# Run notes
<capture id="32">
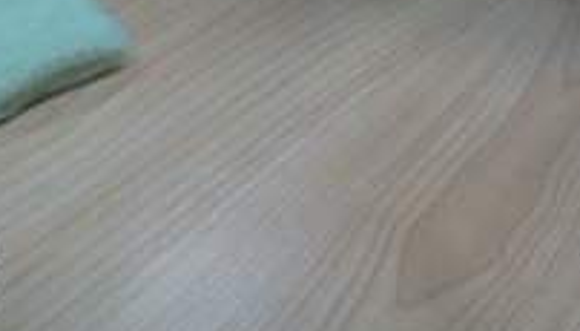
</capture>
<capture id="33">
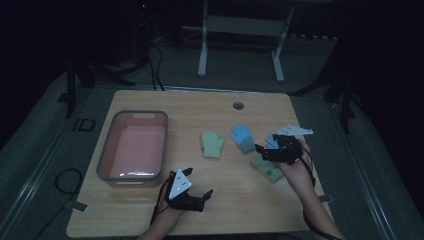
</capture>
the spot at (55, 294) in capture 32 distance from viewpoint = 15cm.
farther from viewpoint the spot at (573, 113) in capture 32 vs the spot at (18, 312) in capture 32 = The spot at (573, 113) in capture 32.
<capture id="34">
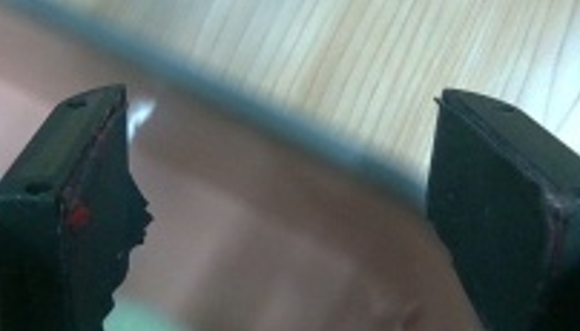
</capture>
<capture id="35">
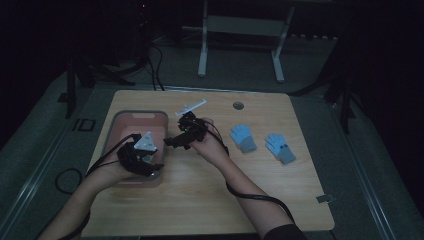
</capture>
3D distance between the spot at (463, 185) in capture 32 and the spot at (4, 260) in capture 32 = 13cm.
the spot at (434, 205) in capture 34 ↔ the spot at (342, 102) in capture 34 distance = 11cm.
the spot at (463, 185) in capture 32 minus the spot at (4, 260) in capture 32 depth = 4cm.
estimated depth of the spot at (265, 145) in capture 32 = 19cm.
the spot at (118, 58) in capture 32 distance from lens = 21cm.
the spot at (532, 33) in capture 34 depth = 22cm.
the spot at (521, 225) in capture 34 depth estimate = 8cm.
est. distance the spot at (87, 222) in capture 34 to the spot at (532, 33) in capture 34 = 19cm.
